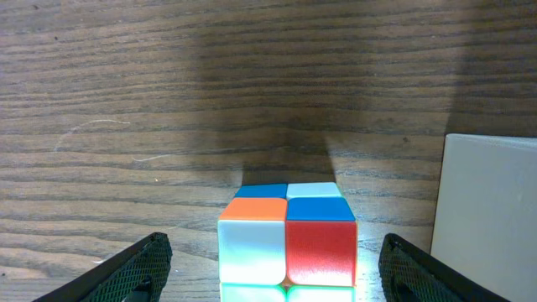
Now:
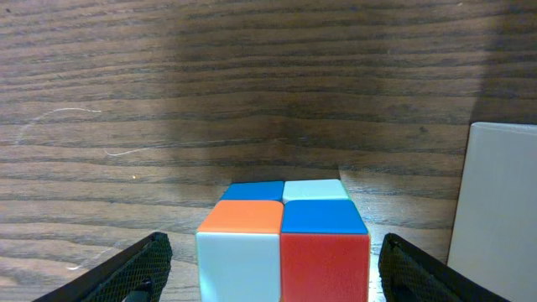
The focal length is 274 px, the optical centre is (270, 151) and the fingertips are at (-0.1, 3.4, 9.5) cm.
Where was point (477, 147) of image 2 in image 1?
[451, 155]
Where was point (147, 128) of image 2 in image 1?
[169, 138]
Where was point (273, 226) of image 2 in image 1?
[280, 216]
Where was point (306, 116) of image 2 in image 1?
[306, 128]
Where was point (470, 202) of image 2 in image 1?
[449, 204]
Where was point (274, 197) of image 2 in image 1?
[279, 195]
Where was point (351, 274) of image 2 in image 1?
[342, 252]
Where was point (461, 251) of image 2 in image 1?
[440, 244]
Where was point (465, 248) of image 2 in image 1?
[445, 244]
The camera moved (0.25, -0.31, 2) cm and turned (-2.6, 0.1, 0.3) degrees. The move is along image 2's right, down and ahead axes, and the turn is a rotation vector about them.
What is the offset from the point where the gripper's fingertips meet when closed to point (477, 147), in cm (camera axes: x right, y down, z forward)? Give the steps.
Match in image 1: (451, 155)
Lens distortion: small
Corrected for the turn = (451, 155) rotated by (2.6, -0.1, -0.3) degrees = (450, 142)
Shift in x = 450 - 477 = -27 px
Pixels from centre = 450 - 270 = 180 px
Depth = (focal length × move right - pixels from centre × move ahead) / shift = (274 × 0.25 - 180 × 2) / (-27) = (68.5 - 360) / (-27) = -291.5 / (-27) = 10.8 cm
Right of the camera = (x - centre x) × depth / focal length = (477 - 270) × 10.8 / 274 = 8.2 cm
Down from the camera = (y - centre y) × depth / focal length = (147 - 151) × 10.8 / 274 = -0.2 cm
Offset = (right, down, depth) - fingertips = (8.2, -0.2, 10.8) - (-0.1, 3.4, 9.5) = (8.3, -3.6, 1.3) cm
Between the fingers? no
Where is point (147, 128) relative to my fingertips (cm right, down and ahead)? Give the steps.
Match in image 1: (169, 138)
Lens distortion: small
Corrected for the turn = (169, 138) rotated by (2.6, -0.1, -0.3) degrees = (168, 126)
Shift in x = 168 - 147 = 21 px
Pixels from centre = 168 - 270 = -102 px
Depth = (focal length × move right - pixels from centre × move ahead) / shift = (274 × 0.25 - (-102) × 2) / 21 = (68.5 - (-204)) / 21 = 272.5 / 21 = 13.0 cm
Right of the camera = (x - centre x) × depth / focal length = (147 - 270) × 13.0 / 274 = -5.8 cm
Down from the camera = (y - centre y) × depth / focal length = (128 - 151) × 13.0 / 274 = -1.1 cm
Offset = (right, down, depth) - fingertips = (-5.8, -1.1, 13.0) - (-0.1, 3.4, 9.5) = (-5.7, -4.5, 3.5) cm
Between the fingers? no
